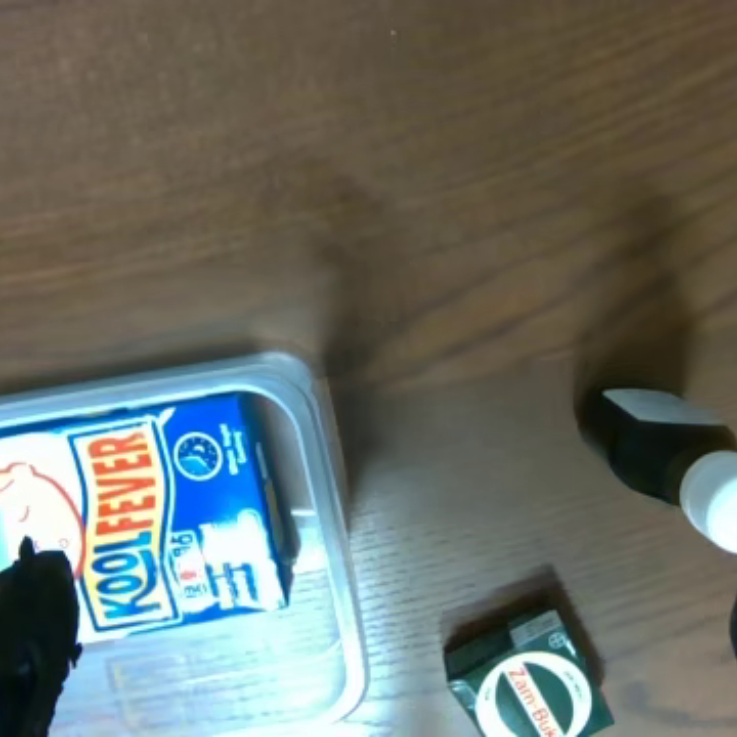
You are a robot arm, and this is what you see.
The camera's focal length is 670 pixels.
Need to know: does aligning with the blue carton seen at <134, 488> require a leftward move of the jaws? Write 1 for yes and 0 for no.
1
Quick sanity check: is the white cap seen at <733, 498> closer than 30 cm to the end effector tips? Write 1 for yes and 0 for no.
1
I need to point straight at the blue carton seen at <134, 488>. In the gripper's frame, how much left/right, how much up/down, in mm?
In the gripper frame, pointing the fingers straight at the blue carton seen at <134, 488> calls for a shift of 118 mm left and 97 mm down.
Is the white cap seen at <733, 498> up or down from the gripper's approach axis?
In the gripper's own frame, the vertical direction toward the white cap seen at <733, 498> is down.
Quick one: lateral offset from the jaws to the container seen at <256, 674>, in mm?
In the left-right direction, the container seen at <256, 674> is displaced from the claw by 77 mm left.
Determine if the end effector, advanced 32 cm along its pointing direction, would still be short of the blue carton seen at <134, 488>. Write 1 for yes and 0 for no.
0
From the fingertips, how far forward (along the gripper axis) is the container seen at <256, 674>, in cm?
The forward distance from the fingertips along the gripper's axis to the container seen at <256, 674> is 17.3 cm.
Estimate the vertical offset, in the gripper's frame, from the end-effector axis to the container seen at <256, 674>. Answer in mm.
The up/down move of the end effector in its own frame that lines it up with the container seen at <256, 674> is 216 mm down.
